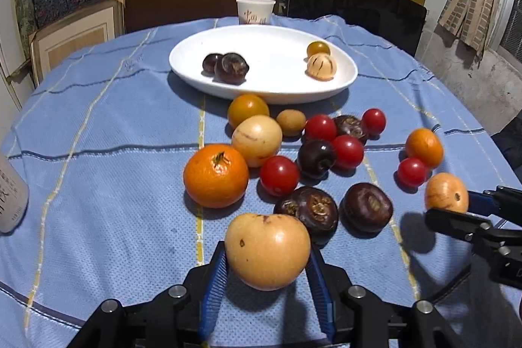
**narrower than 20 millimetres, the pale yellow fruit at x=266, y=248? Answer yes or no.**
No.

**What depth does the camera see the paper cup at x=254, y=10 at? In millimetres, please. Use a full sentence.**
In camera coordinates, the paper cup at x=254, y=10 has a depth of 318 millimetres.

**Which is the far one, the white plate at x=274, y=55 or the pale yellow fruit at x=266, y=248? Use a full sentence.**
Given the white plate at x=274, y=55 and the pale yellow fruit at x=266, y=248, the farther one from the lens is the white plate.

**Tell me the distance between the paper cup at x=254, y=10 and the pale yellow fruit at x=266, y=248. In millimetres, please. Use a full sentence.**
Measured in 3D, the distance from the paper cup at x=254, y=10 to the pale yellow fruit at x=266, y=248 is 409 millimetres.

